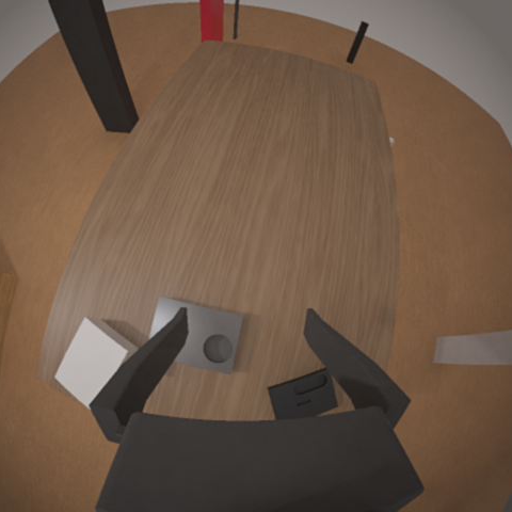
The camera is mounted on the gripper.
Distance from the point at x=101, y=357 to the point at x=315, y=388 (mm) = 347
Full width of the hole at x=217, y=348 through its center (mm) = 46
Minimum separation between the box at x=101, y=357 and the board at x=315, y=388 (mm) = 223
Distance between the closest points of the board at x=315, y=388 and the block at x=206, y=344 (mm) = 67
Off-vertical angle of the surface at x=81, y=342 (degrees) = 90
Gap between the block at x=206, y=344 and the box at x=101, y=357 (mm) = 19
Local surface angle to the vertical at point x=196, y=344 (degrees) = 89
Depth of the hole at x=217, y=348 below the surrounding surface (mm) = 21
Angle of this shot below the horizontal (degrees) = 72
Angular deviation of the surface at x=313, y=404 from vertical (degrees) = 88
